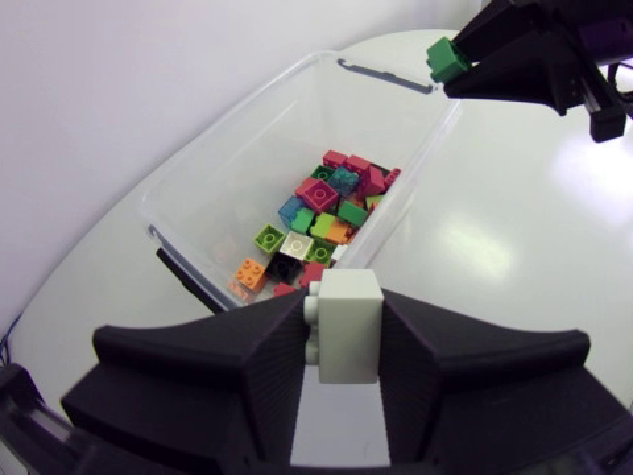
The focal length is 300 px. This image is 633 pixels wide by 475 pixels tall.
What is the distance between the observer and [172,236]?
0.218 metres

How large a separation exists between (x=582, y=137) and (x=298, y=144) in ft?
1.914

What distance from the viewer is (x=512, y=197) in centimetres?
37.5

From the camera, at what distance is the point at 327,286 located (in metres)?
0.097

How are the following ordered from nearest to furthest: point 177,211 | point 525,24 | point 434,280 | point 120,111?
point 525,24 → point 177,211 → point 434,280 → point 120,111

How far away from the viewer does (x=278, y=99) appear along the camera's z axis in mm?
301

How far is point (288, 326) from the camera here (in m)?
0.074

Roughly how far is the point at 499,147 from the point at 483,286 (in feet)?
0.858

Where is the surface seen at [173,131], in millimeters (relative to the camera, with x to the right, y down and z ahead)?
(-278, -196, 500)

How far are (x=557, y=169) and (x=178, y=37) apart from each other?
693 millimetres

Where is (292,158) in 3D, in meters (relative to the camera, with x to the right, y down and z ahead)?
(-0.032, -0.098, 0.366)

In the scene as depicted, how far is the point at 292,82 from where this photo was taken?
0.995ft

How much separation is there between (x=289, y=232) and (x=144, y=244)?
25.2cm

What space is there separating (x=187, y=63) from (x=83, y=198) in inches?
12.26

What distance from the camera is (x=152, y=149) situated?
48.9 cm

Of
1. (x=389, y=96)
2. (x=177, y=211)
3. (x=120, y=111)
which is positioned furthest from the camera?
(x=120, y=111)

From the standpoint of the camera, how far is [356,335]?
90 millimetres

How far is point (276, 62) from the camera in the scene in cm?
55.9

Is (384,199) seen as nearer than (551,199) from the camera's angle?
Yes

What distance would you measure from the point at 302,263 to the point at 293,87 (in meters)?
0.203

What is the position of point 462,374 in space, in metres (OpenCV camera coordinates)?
(0.021, 0.021, 0.038)

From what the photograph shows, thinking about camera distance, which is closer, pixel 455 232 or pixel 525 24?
pixel 525 24

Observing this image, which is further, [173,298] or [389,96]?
[173,298]
